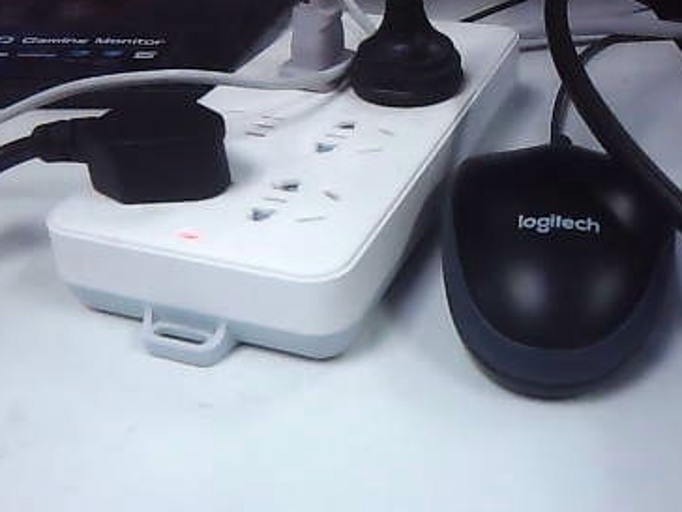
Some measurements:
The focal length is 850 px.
**Question:** Can you estimate how wide the black mouse actually is?
**Answer:** 2.2 inches

**Question:** How far is the black mouse from where the picture was taken?
**Answer:** 7.8 inches

**Question:** The power strip located at x=298, y=199 and the black mouse located at x=555, y=272: distance?
**Answer:** 2.9 inches

**Question:** What's the camera's distance to the power strip?
**Answer:** 9.1 inches

